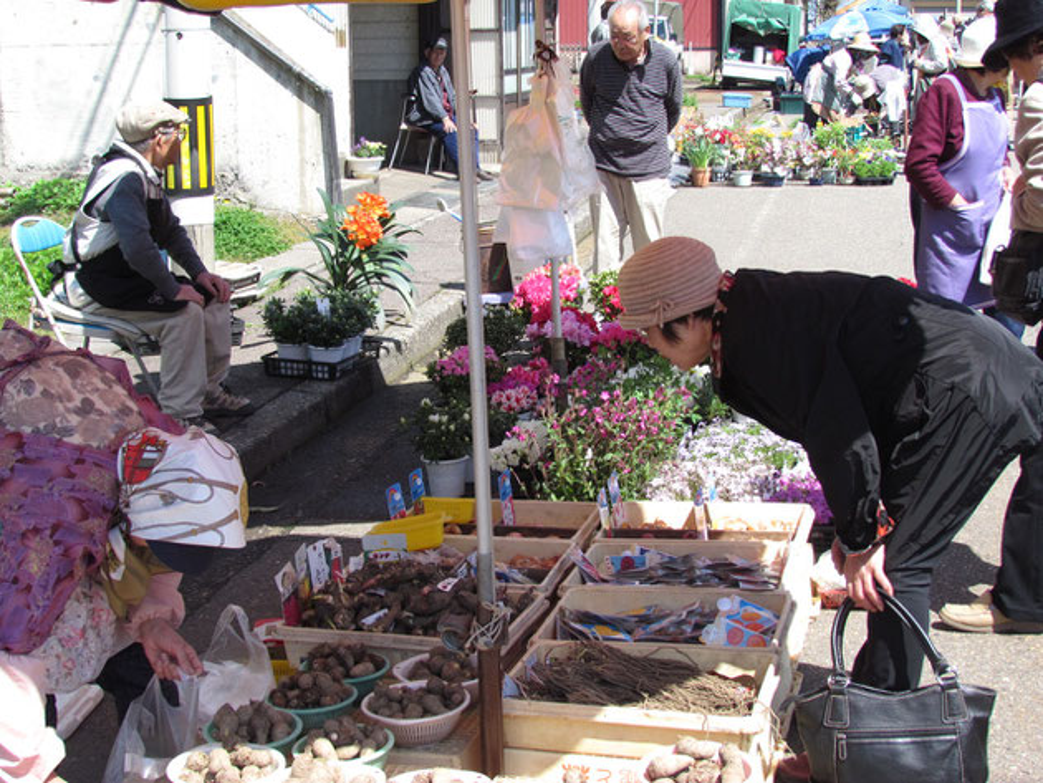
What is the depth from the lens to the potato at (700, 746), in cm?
266.4
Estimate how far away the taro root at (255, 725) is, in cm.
280.5
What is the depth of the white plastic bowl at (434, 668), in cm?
313.5
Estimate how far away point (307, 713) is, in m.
2.97
